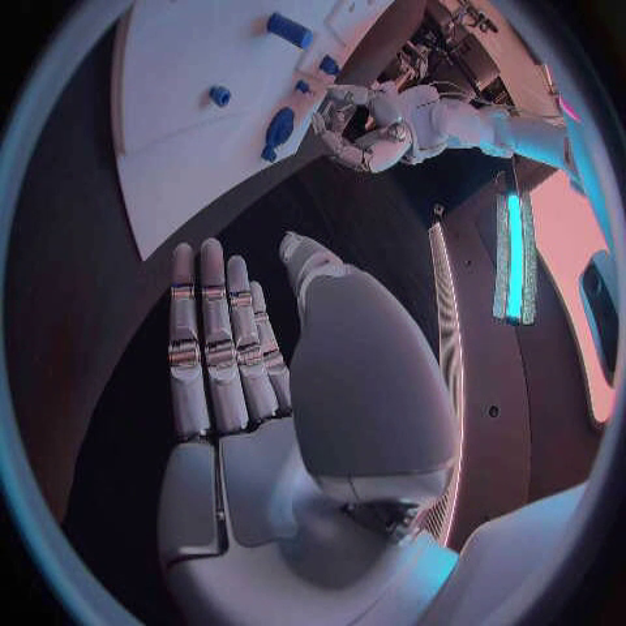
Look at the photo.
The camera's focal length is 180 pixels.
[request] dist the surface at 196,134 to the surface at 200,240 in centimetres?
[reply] About 17.9 centimetres
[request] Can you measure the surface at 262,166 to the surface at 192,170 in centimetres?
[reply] About 17.1 centimetres
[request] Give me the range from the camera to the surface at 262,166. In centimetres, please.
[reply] About 27.8 centimetres
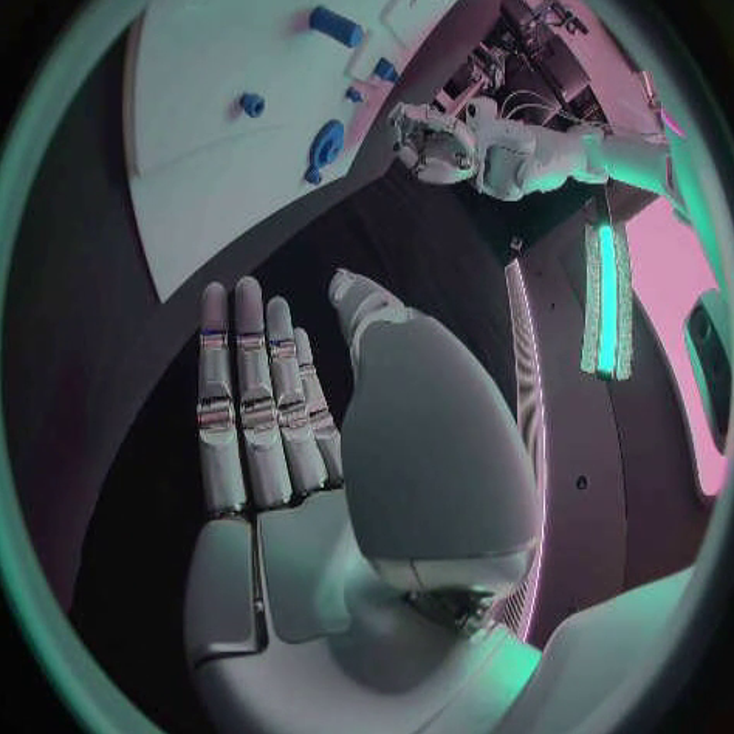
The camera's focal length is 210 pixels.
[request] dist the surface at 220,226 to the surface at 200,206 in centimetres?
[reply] About 4.1 centimetres
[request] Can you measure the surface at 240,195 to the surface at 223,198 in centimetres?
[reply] About 2.3 centimetres
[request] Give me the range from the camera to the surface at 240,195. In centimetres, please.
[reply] About 16.1 centimetres
